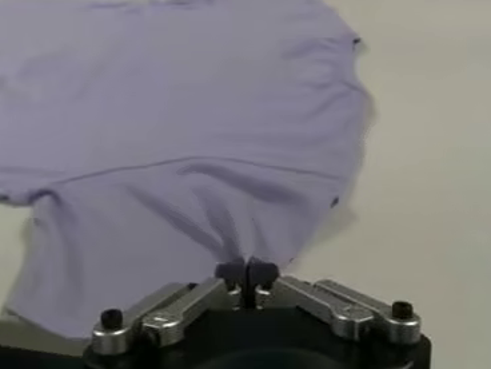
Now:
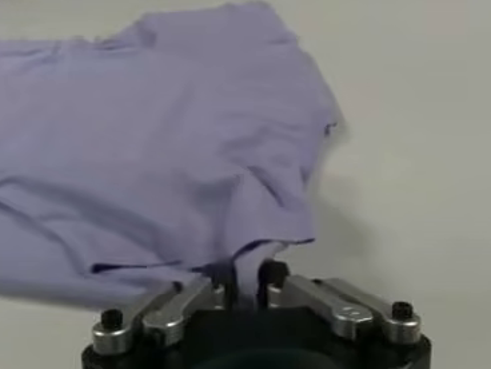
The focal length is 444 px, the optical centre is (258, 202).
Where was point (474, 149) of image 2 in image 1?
[430, 120]
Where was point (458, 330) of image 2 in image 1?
[390, 240]
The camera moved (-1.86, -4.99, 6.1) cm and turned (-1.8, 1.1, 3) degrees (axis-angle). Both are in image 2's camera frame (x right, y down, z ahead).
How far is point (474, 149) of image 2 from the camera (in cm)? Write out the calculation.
Match in image 1: (430, 120)
Lens distortion: small
With the camera's turn undone = (430, 120) rotated by (1.8, -1.1, -3) degrees = (416, 97)
Disparity in x = 416 - 474 = -58 px
Pixels from centre = 416 - 258 = 158 px
Depth = (focal length * move right - pixels from centre * move ahead) / disparity = (444 * (-1.86) - 158 * 6.1) / (-58) = (-825.84 - 963.8) / (-58) = -1789.64 / (-58) = 30.9 cm
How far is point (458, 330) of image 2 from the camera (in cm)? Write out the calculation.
Match in image 1: (390, 240)
Lens distortion: small
With the camera's turn undone = (390, 240) rotated by (1.8, -1.1, -3) degrees = (382, 219)
Disparity in y = 219 - 330 = -111 px
Pixels from centre = 219 - 202 = 17 px
Depth = (focal length * move down - pixels from centre * move ahead) / disparity = (444 * (-4.99) - 17 * 6.1) / (-111) = (-2215.56 - 103.7) / (-111) = -2319.26 / (-111) = 20.9 cm
